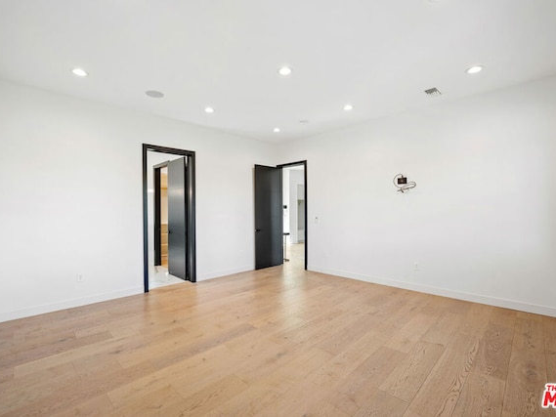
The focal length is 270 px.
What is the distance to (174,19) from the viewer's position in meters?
2.20

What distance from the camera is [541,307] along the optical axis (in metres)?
3.28

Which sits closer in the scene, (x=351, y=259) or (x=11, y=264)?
(x=11, y=264)

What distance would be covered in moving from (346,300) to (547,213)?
264cm

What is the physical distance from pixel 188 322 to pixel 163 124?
10.5 ft

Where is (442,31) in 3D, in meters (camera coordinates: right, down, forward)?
(1.44, -1.55, 2.38)

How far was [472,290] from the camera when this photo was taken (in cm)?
377

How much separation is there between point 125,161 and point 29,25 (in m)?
2.04

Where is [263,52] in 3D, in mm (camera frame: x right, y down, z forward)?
(-145, -1545, 2672)

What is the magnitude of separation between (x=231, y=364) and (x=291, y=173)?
8.43m

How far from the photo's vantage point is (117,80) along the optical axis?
126 inches

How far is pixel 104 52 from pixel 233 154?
10.1 ft

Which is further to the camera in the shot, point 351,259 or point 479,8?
point 351,259

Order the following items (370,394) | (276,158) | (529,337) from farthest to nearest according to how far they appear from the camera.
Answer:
(276,158) → (529,337) → (370,394)

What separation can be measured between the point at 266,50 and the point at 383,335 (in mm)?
3099

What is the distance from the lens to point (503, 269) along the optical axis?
354 cm

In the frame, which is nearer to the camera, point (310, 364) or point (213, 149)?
point (310, 364)

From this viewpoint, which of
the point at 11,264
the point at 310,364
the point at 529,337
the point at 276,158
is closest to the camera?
the point at 310,364

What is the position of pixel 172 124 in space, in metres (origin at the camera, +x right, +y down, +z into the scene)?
(-1.82, -1.45, 4.65)

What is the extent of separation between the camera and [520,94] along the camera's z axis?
3.41m

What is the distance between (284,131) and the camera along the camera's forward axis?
541cm

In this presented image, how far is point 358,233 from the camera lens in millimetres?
5013

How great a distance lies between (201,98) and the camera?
3751 millimetres
